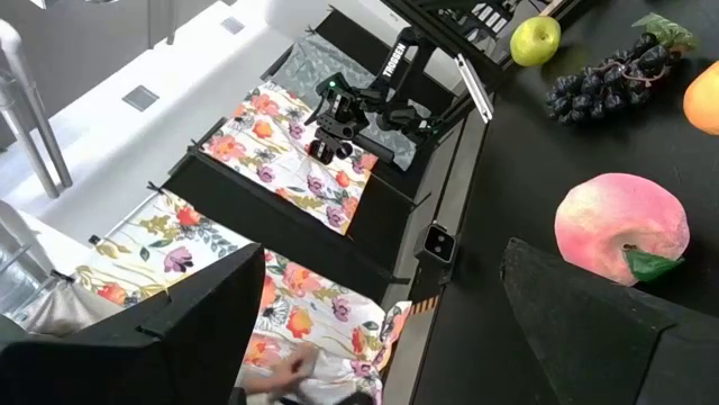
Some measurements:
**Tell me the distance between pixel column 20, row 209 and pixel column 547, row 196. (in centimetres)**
306.3 cm.

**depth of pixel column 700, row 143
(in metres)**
0.266 m.

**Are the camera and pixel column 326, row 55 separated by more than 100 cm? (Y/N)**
Y.

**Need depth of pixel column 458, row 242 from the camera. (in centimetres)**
51.1 cm.

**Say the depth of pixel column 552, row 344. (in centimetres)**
8.4 cm.

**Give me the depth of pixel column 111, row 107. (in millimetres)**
2771 mm.

